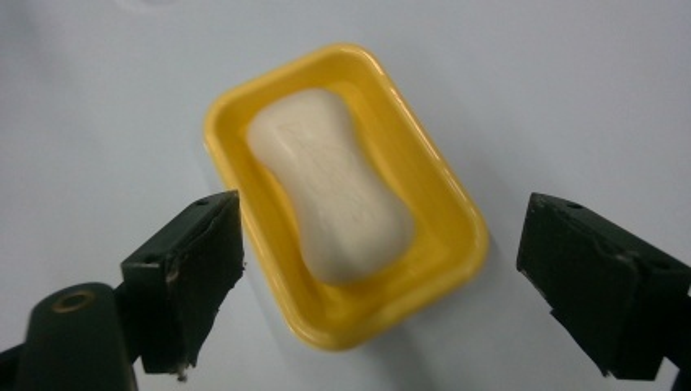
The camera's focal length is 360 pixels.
- soap pixel: (330, 184)
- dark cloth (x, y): Not in this picture
- pixel of the tabletop: (571, 98)
- the yellow dish at pixel (440, 261) depth from viewpoint: 6 inches
